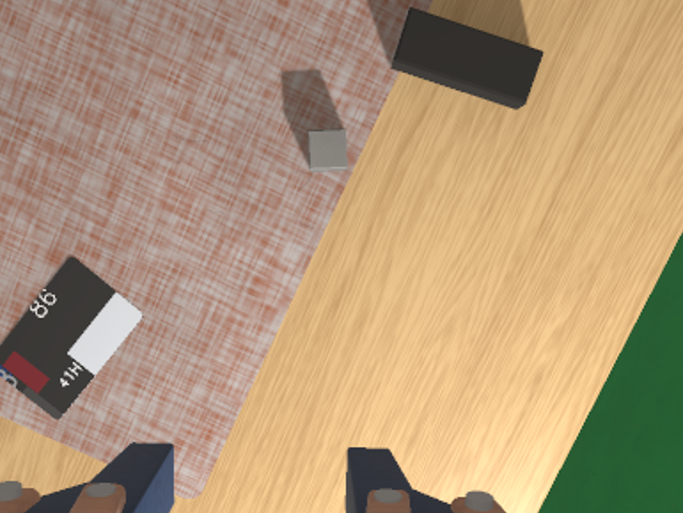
1. Length of the straight line joining the card seen at column 64, row 338 and the block seen at column 327, row 149?
Close to 189 millimeters.
2. Pixel column 62, row 350 is how far from pixel column 188, row 45?
I'd say 189 millimeters.
3. Compute the depth of the block seen at column 327, row 149 in camera coordinates.
360 millimeters or so.
4. If you stretched a string from pixel column 453, row 190 straight to pixel column 84, row 66, how long would it be?
roughly 216 millimeters
5. how far away is the card seen at column 64, row 338 from the camera in this shot
Close to 385 millimeters.
6. i need the depth for pixel column 188, row 45
I'd estimate 377 millimeters.
7. How far is pixel column 126, row 32 away from pixel column 401, row 16?
approx 150 millimeters
8. I'd like the distance from the camera to pixel column 84, row 66.
Approximately 378 millimeters.
